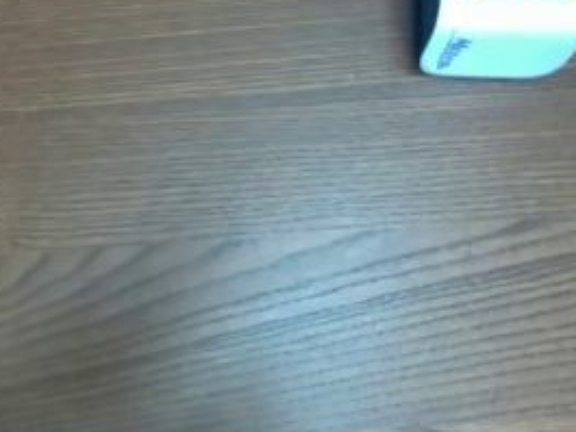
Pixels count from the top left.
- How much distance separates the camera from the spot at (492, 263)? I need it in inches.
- Around 17.4 in.
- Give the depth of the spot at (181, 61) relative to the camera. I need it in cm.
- Looks like 44.8 cm.
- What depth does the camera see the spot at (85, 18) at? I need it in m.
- Approximately 0.448 m.
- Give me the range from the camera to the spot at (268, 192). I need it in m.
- The depth is 0.437 m.
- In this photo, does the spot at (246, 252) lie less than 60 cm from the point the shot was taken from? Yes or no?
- yes
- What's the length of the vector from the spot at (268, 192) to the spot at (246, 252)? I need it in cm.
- Straight line: 4.0 cm.
